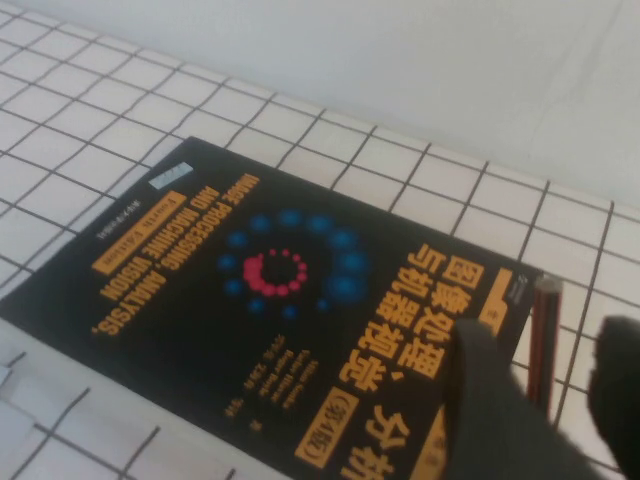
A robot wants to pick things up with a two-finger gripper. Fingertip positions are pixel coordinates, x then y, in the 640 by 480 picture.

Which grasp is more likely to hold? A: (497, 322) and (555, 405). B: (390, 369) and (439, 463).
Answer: A

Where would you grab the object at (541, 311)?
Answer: [[483, 377], [575, 352]]

